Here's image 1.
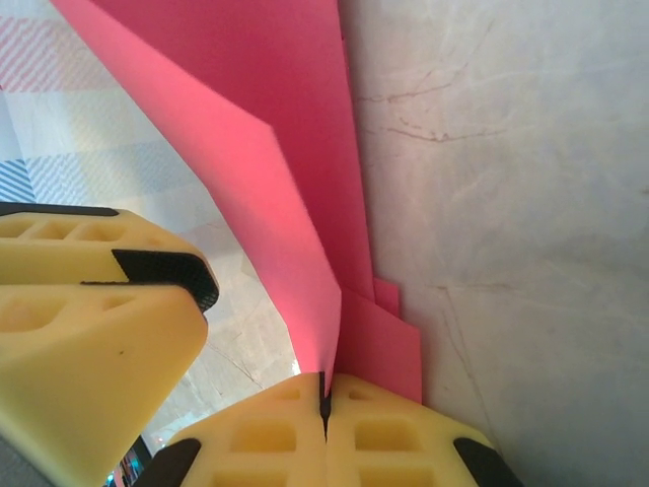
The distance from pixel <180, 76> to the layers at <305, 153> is 0.031 m.
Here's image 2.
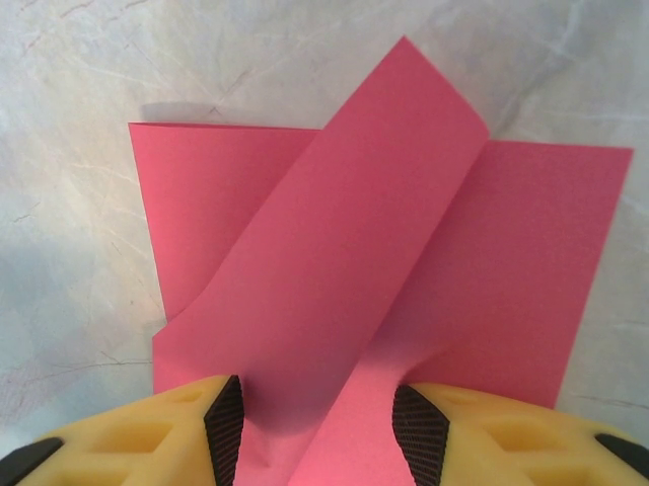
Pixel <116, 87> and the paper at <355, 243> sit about 0.064 m from each other.
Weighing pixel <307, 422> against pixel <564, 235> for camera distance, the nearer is pixel <564, 235>.
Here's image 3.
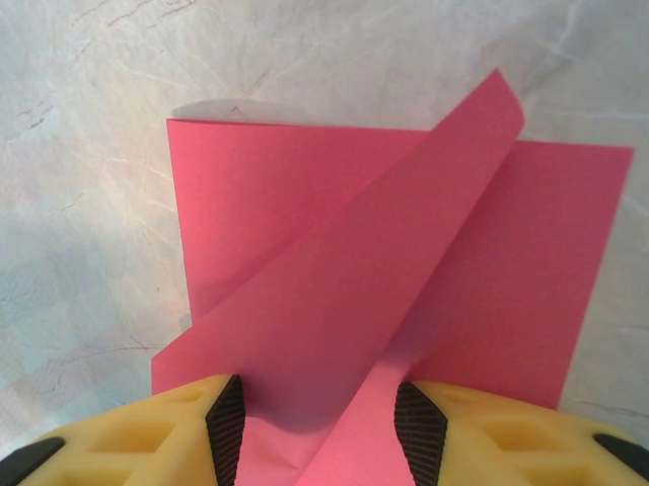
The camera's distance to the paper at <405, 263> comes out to 0.076 m.
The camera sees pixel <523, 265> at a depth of 0.069 m.
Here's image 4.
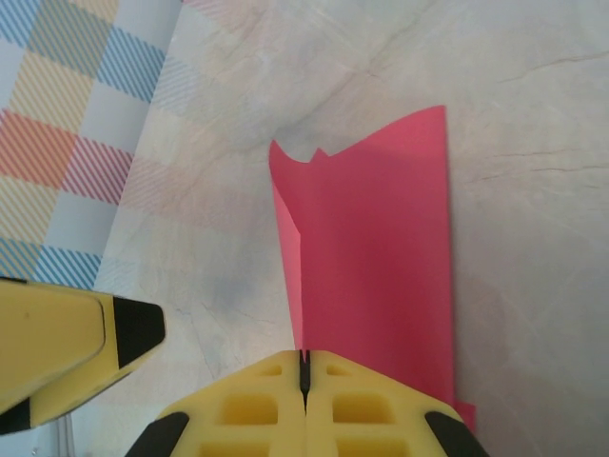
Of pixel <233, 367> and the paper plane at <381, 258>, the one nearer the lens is the paper plane at <381, 258>.
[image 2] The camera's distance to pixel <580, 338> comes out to 0.070 m.
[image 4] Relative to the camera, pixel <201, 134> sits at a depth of 0.333 m.
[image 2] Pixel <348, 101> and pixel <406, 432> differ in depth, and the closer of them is pixel <348, 101>.
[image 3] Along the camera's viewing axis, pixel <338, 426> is 0.100 m out.
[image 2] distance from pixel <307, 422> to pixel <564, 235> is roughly 0.071 m
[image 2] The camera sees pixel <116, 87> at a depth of 0.088 m.
